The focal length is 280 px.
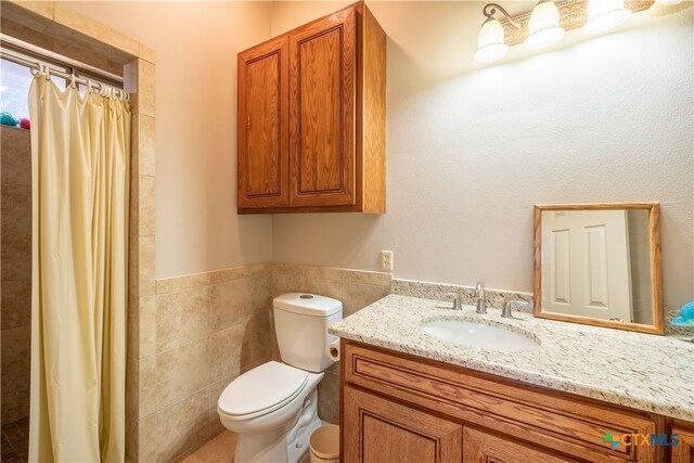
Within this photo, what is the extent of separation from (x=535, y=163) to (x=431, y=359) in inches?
37.4

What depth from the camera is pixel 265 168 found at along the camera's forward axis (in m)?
1.64

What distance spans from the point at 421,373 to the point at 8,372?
104 inches

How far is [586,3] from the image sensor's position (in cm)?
110

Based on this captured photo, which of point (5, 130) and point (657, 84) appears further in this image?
point (5, 130)

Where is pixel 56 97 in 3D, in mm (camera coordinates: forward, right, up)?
(1171, -1198, 555)

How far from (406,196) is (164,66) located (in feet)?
4.62

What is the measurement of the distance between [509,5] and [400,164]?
2.71 ft

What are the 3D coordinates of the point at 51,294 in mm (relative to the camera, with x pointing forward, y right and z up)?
(1154, -1203, -256)

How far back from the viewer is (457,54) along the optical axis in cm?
139

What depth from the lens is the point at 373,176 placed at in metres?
1.45

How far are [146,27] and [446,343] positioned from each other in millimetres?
1931

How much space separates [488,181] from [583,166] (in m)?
0.35

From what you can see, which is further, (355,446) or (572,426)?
(355,446)

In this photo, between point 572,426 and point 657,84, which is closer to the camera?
point 572,426

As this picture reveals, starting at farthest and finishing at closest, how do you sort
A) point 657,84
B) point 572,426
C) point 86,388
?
1. point 86,388
2. point 657,84
3. point 572,426

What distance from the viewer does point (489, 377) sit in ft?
2.68

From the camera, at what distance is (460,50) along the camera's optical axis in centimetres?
138

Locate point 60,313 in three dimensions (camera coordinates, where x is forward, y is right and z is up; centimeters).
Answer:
(117, -119, -34)

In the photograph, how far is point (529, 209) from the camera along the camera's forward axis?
4.08 ft

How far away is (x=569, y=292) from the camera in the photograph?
3.77 feet

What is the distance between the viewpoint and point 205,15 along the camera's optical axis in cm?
160

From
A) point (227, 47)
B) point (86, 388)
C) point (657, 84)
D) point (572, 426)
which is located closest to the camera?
point (572, 426)
